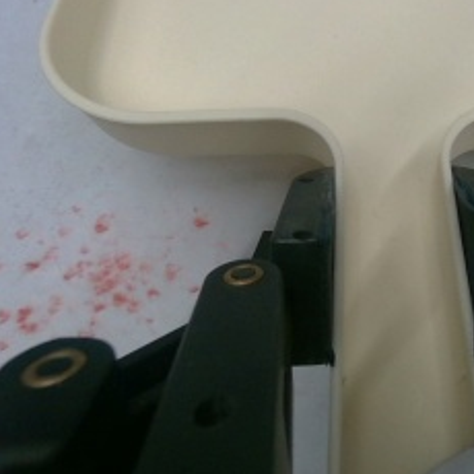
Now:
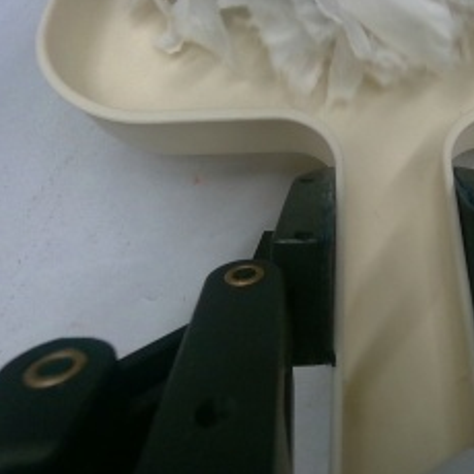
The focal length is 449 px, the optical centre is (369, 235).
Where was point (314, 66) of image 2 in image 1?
out of view
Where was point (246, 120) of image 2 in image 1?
moved
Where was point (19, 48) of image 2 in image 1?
out of view
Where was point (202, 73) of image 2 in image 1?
out of view
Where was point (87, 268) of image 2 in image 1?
hidden
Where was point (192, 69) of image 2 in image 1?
out of view
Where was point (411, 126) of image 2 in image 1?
moved
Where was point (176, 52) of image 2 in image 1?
out of view
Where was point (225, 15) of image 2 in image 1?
out of view
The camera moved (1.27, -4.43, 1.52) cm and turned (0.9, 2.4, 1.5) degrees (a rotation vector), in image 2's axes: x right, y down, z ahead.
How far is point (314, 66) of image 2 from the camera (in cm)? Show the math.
Match in image 1: out of view, so can't triangulate
Depth ≈ 11.4 cm
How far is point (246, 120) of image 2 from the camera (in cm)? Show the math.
Match in image 1: it moved, so can't triangulate
Depth ≈ 9.3 cm
